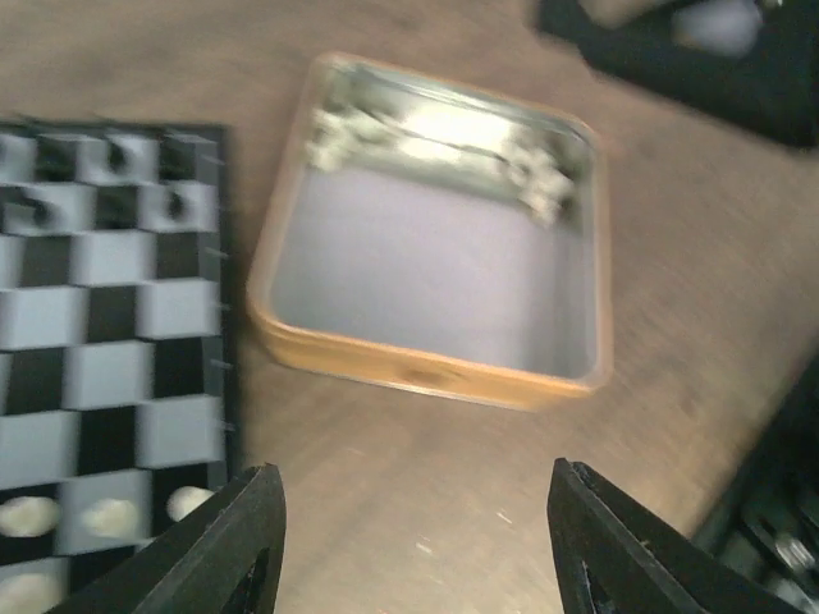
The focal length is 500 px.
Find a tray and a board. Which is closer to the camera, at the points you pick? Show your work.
Tray: pixel (428, 261), depth ≈ 32.5 cm
Board: pixel (120, 389), depth ≈ 24.3 cm
Comparison: 24.3 < 32.5
Closer to the camera: board
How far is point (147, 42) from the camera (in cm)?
34.3
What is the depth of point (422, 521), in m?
0.267
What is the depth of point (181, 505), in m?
0.227
